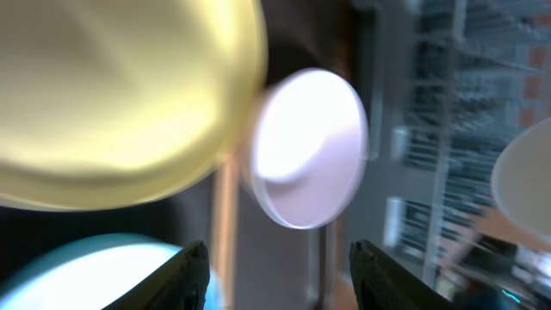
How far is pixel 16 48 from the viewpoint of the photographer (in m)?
0.133

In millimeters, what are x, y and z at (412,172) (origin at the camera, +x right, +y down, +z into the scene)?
(128, 16, 263)

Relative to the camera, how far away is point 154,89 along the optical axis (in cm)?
17.4

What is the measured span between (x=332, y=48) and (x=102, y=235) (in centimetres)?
24.6

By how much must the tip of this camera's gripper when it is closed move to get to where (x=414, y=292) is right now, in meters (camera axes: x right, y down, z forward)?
(0.030, -0.004, -0.036)

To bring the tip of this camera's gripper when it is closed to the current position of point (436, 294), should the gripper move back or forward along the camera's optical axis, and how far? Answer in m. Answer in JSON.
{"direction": "back", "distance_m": 0.036}

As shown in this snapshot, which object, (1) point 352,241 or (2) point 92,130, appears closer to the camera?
(2) point 92,130

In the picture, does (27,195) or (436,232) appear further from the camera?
(436,232)

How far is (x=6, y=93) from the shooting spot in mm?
132

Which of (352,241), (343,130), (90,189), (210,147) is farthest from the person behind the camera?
(352,241)

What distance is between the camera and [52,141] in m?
0.145

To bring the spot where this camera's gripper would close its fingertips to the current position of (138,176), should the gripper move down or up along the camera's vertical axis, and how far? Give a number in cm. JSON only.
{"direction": "up", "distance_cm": 2.1}

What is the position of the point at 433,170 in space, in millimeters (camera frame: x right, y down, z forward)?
(140, 13, 249)

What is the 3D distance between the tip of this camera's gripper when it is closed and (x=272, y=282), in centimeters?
19.6

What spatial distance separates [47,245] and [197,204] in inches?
3.45

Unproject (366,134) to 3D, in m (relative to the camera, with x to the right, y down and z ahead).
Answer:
(0.092, -0.022, 0.290)

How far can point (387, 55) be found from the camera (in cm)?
26.4

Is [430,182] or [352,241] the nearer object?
[430,182]

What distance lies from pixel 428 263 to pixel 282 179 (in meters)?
0.164

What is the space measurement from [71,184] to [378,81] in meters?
0.260

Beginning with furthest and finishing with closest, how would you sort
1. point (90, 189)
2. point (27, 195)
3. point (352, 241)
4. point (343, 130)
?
1. point (352, 241)
2. point (343, 130)
3. point (90, 189)
4. point (27, 195)

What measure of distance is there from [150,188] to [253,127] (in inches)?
2.98

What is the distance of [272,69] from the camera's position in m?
0.232

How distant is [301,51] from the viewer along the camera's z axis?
250mm

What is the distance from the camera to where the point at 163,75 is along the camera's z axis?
0.176 meters

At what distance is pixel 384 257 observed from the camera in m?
0.077

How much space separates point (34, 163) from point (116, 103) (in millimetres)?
50
